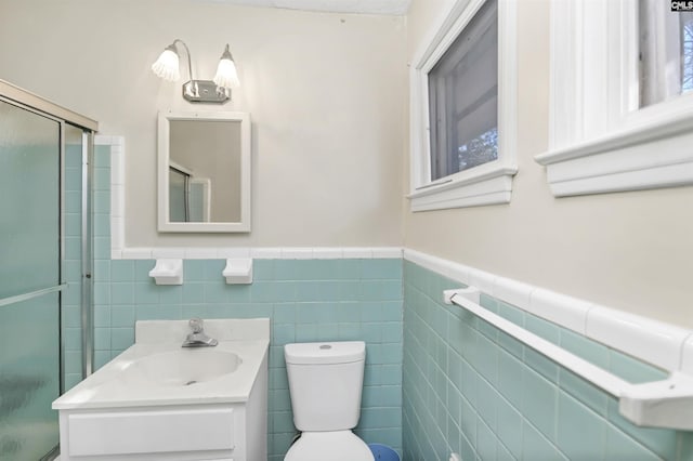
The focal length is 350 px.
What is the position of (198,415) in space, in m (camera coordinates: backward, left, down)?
(-1.13, 0.48, 0.60)

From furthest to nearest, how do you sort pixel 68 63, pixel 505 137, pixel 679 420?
1. pixel 68 63
2. pixel 505 137
3. pixel 679 420

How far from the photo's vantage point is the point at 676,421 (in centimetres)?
37

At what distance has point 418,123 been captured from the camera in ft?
5.12

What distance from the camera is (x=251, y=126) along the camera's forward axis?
5.48ft

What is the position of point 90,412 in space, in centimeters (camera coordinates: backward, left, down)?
(-111, 82, 58)

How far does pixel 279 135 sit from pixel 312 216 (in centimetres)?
42

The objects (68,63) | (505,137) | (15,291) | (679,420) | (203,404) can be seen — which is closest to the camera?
(679,420)

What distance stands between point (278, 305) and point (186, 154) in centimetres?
84

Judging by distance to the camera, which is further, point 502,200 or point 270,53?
point 270,53

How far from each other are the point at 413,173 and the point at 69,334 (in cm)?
173

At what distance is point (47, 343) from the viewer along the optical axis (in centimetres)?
151

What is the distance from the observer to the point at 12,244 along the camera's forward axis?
1.34 meters

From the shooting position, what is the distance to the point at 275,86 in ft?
5.52

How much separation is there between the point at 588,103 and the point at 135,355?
1.76 m

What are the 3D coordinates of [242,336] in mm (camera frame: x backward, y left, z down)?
(-1655, 497, 502)

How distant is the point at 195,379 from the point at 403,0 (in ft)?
6.43

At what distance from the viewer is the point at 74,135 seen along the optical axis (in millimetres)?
1556

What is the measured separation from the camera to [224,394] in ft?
3.73

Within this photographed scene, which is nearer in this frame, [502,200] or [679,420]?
[679,420]

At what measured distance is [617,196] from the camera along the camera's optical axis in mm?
514

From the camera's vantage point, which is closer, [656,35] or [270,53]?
[656,35]

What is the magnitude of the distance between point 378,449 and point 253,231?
1226 mm
